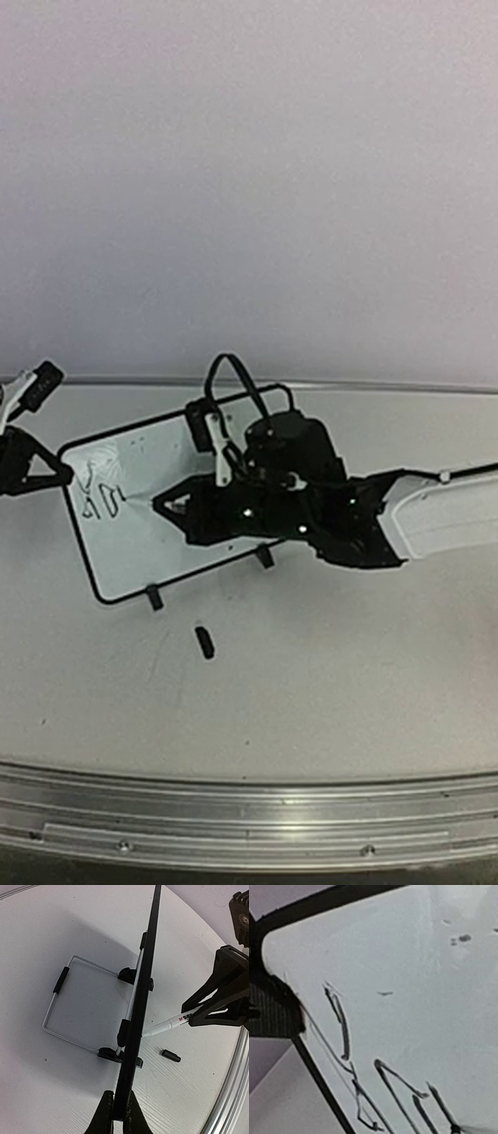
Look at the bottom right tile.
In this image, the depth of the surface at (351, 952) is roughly 0.128 metres.
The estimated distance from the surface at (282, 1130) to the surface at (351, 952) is 0.370 metres.
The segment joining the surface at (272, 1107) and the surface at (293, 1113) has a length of 0.046 metres.
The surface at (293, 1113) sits 0.463 metres from the camera.
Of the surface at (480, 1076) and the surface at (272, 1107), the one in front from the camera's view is the surface at (480, 1076).
